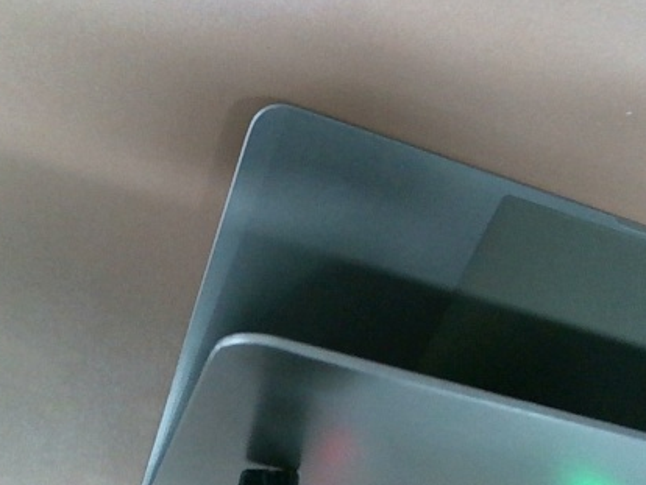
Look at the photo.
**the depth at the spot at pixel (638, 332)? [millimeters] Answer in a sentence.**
In camera coordinates, the spot at pixel (638, 332) has a depth of 230mm.

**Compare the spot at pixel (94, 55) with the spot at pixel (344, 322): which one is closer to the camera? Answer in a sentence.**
Comparing the spot at pixel (94, 55) with the spot at pixel (344, 322), the nearer to the camera is the spot at pixel (94, 55).

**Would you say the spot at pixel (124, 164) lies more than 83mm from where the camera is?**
yes

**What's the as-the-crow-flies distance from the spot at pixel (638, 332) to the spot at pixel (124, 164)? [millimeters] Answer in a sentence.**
In the real scene, the spot at pixel (638, 332) and the spot at pixel (124, 164) are separated by 196mm, point to point.

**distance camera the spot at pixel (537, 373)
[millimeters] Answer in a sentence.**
The spot at pixel (537, 373) lies at roughly 234mm from the camera.

